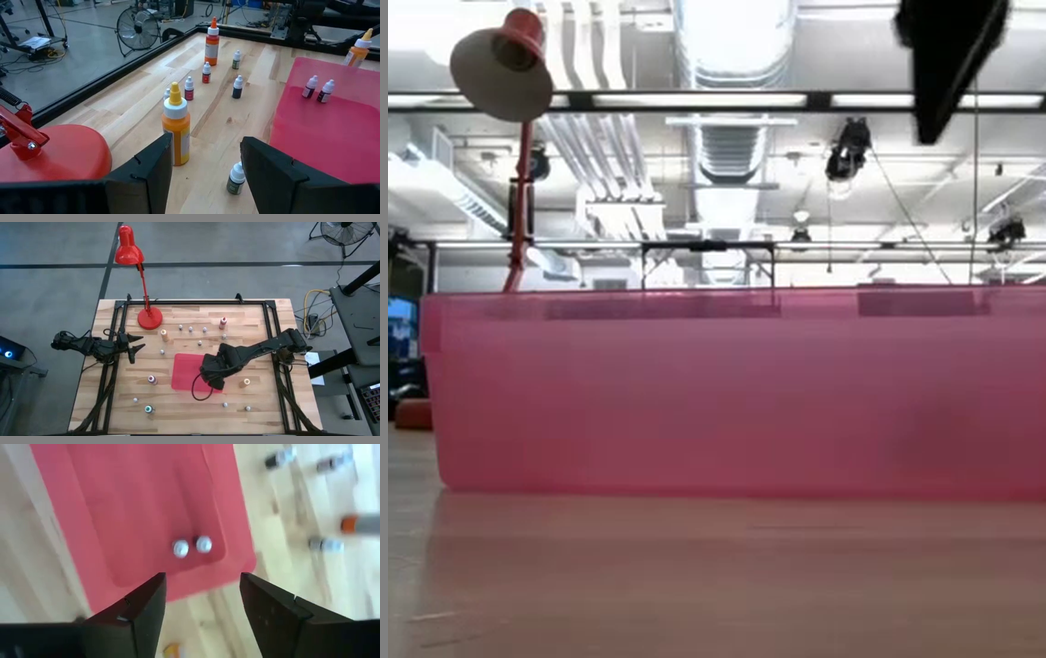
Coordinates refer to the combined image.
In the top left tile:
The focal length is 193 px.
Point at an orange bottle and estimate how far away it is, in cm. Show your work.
Position in the image: (177, 128)
Endpoints: (162, 123), (190, 123)
Span in pixels = 190 − 162 = 28 px
Physical span ≈ 3.4 cm
Distance from the camera = focal length × physical span ÷ span in pixels = 193 × 3.4 ÷ 28 = 23.4 cm
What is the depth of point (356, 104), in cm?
39.7
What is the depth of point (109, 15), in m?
2.74
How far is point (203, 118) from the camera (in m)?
0.36
